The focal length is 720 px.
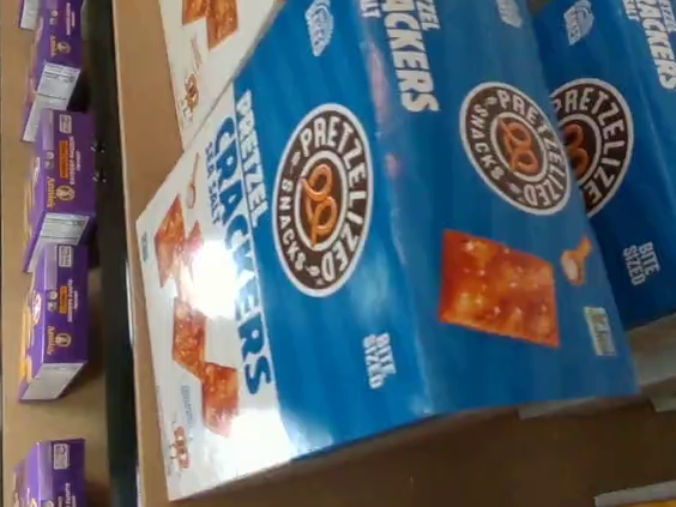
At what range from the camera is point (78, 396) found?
0.950m

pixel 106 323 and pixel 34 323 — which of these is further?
pixel 34 323

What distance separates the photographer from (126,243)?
1.300ft

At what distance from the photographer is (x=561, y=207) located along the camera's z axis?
8.03 inches

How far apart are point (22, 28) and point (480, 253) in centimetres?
115.2

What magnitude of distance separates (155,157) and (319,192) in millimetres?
208

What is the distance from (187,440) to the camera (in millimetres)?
307

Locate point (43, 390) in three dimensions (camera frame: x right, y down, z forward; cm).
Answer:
(-35.3, 16.4, 87.2)

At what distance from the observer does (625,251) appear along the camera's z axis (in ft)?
0.843

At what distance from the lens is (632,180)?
0.844 ft

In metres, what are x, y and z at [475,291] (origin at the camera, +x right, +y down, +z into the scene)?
(0.034, 0.009, 0.176)

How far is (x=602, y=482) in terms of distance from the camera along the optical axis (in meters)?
0.457

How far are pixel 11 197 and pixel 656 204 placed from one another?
3.181 ft

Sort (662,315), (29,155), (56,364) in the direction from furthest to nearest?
(29,155) > (56,364) > (662,315)

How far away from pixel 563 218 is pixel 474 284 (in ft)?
0.141

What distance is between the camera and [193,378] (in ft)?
0.978

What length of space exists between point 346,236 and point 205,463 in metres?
0.137

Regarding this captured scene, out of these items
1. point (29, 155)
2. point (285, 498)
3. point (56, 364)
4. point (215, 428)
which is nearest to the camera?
point (215, 428)

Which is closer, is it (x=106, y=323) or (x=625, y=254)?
(x=625, y=254)

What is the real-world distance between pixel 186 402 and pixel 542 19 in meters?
0.220

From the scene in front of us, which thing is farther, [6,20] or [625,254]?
[6,20]

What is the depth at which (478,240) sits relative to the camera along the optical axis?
18.3 centimetres

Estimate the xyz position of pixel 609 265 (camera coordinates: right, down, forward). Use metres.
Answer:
(0.098, 0.004, 0.262)
